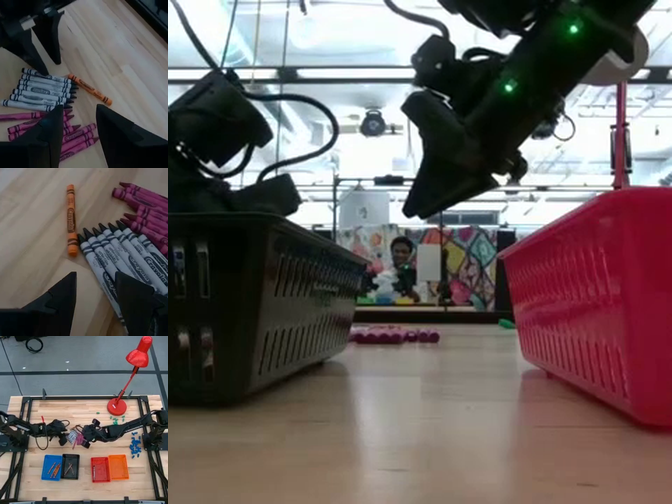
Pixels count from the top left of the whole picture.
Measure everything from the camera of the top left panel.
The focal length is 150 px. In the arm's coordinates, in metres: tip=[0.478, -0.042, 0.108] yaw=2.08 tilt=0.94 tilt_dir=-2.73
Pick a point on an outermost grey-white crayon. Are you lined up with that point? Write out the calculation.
Outermost grey-white crayon: pixel (58, 78)
Where the gripper would land if lowered straight down: (61, 143)
Gap right in the picture: about -0.009 m
Gap up in the picture: about 0.095 m
Picture right, in the arm's axes = (cos(yaw), sin(yaw)) = (cos(2.08), sin(2.08)) = (-0.487, 0.873)
Picture up, in the arm's axes = (-sin(yaw), cos(yaw)) = (-0.873, -0.487)
Move = gap right * picture right + gap up * picture up = -0.009 * (-0.487, 0.873) + 0.095 * (-0.873, -0.487) = (-0.079, -0.054) m
Target = tip + move = (0.478, -0.042) + (-0.079, -0.054) = (0.399, -0.096) m
Distance to move = sqrt((-0.079)^2 + (-0.054)^2) = 0.096 m
Lined up (within 0.02 m)? 0.096 >= 0.02, so no
